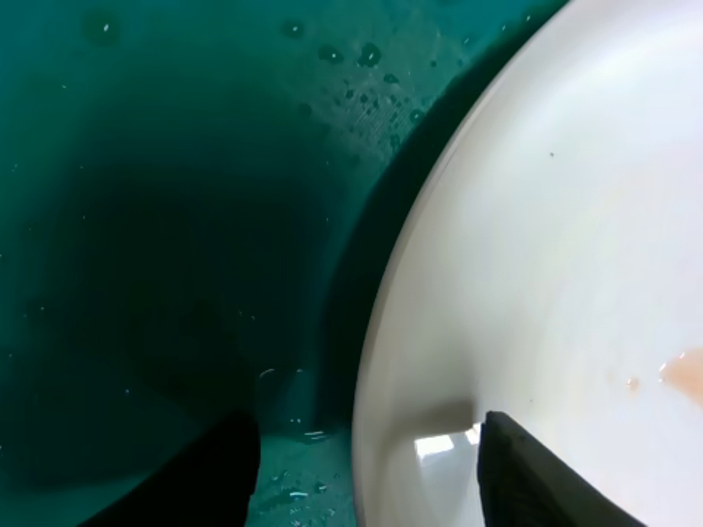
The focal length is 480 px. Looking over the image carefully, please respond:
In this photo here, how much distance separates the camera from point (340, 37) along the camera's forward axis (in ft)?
0.285

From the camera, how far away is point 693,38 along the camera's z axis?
0.091 m

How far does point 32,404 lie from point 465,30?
0.360ft

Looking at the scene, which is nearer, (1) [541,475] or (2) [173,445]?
(1) [541,475]

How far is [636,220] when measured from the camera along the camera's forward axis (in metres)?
0.097

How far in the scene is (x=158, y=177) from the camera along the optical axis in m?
0.088

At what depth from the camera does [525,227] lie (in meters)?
0.094

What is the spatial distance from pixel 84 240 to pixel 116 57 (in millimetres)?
33

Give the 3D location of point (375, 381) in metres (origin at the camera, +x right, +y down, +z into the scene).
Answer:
(0.005, 0.024, 0.095)

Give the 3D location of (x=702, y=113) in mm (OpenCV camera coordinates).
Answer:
(72, -31, 95)

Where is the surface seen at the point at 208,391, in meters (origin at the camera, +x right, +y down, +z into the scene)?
(-0.029, 0.026, 0.097)

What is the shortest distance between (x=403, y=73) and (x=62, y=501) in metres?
0.109

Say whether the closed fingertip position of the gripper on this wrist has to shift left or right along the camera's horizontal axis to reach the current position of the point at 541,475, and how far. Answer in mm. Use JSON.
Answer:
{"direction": "right", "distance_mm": 24}

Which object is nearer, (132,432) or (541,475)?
(541,475)

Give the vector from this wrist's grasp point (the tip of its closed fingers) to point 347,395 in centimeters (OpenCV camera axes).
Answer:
(-0.3, -0.6, 0.6)

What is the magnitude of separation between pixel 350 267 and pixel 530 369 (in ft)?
0.146

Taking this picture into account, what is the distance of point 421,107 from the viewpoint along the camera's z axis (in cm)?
9.1

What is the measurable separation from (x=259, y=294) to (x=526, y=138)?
6.0 cm

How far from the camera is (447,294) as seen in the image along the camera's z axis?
0.308ft

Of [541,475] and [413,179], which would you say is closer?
[541,475]

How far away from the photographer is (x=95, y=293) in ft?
0.296

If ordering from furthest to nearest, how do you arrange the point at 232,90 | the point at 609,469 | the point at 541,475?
the point at 609,469, the point at 232,90, the point at 541,475

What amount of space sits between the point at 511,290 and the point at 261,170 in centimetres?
5.5

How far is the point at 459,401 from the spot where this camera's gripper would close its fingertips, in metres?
0.021

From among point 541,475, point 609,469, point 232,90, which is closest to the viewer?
point 541,475

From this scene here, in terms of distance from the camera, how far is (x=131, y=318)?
92 millimetres
